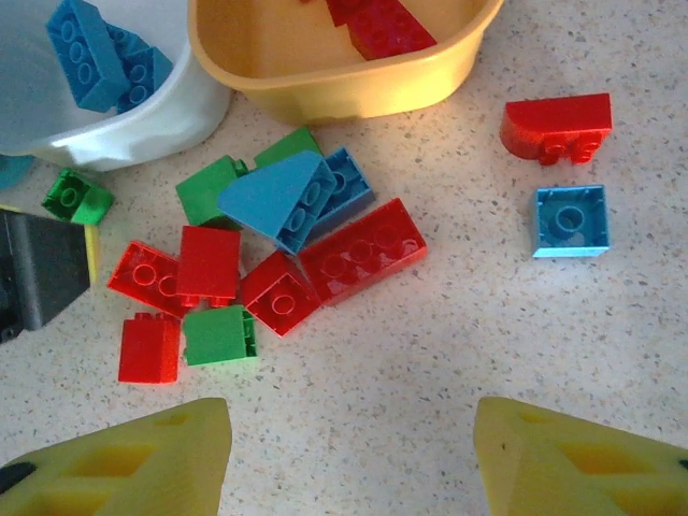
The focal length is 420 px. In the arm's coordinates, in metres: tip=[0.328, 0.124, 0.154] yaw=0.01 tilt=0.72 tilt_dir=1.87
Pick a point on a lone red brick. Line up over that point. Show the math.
Lone red brick: at (557, 127)
Spot straight below the gripper: (413, 383)
Gap right in the image ≈ 0.077 m
Gap up in the image ≈ 0.122 m
Image right, in the arm's axes = (cos(yaw), sin(yaw)) = (cos(0.01), sin(0.01)) = (1.000, 0.010)
Image up, in the arm's axes = (-sin(yaw), cos(yaw)) = (-0.010, 1.000)
Move = gap right * image right + gap up * image up = 0.077 * (1.000, 0.010) + 0.122 * (-0.010, 1.000) = (0.076, 0.123) m
New position = tip + move = (0.328, 0.124) + (0.076, 0.123) = (0.404, 0.247) m
Length of the move = sqrt(0.076^2 + 0.123^2) = 0.145 m
Lined up already (within 0.02 m)? 0.145 >= 0.02, so no
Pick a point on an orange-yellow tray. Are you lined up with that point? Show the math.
Orange-yellow tray: at (355, 91)
Spot straight below the gripper: (413, 383)
Gap right in the image ≈ -0.019 m
Gap up in the image ≈ 0.145 m
Image right, in the arm's axes = (cos(yaw), sin(yaw)) = (cos(0.01), sin(0.01)) = (1.000, 0.010)
Image up, in the arm's axes = (-sin(yaw), cos(yaw)) = (-0.010, 1.000)
Move = gap right * image right + gap up * image up = -0.019 * (1.000, 0.010) + 0.145 * (-0.010, 1.000) = (-0.020, 0.145) m
New position = tip + move = (0.328, 0.124) + (-0.020, 0.145) = (0.308, 0.269) m
Length of the move = sqrt((-0.020)^2 + 0.145^2) = 0.146 m
Lined up (within 0.02 m)? 0.146 >= 0.02, so no
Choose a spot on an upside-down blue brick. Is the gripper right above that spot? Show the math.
Upside-down blue brick: at (571, 220)
Spot straight below the gripper: (413, 383)
Gap right in the image ≈ 0.085 m
Gap up in the image ≈ 0.081 m
Image right, in the arm's axes = (cos(yaw), sin(yaw)) = (cos(0.01), sin(0.01)) = (1.000, 0.010)
Image up, in the arm's axes = (-sin(yaw), cos(yaw)) = (-0.010, 1.000)
Move = gap right * image right + gap up * image up = 0.085 * (1.000, 0.010) + 0.081 * (-0.010, 1.000) = (0.084, 0.082) m
New position = tip + move = (0.328, 0.124) + (0.084, 0.082) = (0.412, 0.206) m
Length of the move = sqrt(0.084^2 + 0.082^2) = 0.117 m
Lined up (within 0.02 m)? 0.117 >= 0.02, so no
